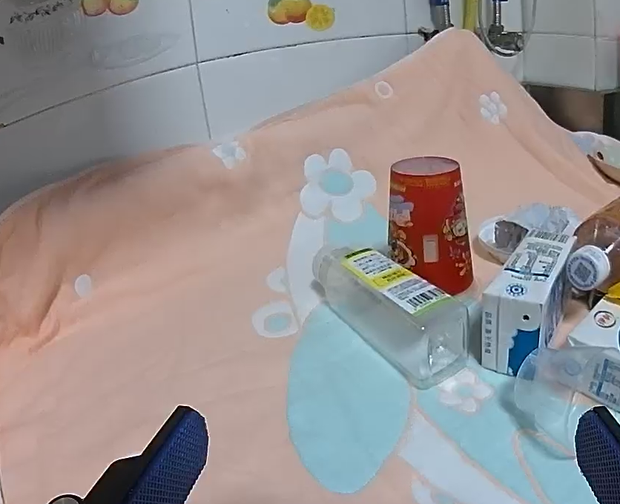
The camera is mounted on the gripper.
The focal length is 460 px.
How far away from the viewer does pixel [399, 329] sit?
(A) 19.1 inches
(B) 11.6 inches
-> B
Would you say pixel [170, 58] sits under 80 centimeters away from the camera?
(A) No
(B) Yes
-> B
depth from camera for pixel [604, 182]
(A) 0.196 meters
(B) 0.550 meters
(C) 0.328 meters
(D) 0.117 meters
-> B
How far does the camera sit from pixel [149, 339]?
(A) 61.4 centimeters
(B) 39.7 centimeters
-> B
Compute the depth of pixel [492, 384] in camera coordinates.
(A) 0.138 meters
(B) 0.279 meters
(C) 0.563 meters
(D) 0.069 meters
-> B
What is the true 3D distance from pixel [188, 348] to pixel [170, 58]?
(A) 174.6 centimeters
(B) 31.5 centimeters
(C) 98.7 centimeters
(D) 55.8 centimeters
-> B
